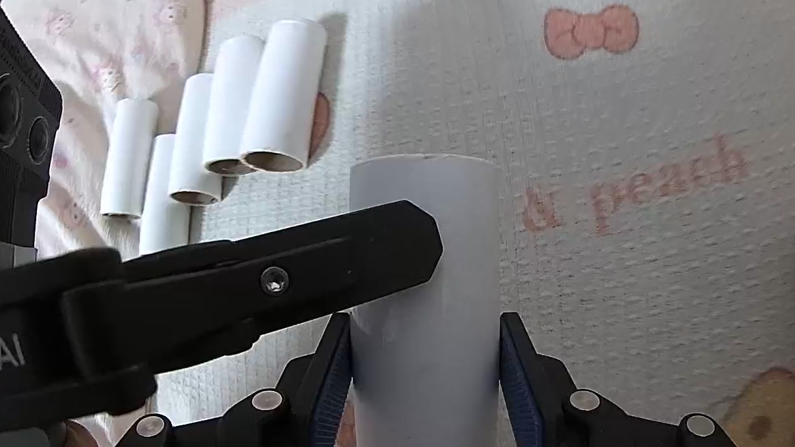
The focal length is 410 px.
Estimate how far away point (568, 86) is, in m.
0.179
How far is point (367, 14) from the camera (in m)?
0.246
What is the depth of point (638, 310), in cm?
14.7
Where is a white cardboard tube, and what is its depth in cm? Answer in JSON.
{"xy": [426, 332], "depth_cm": 9.8}
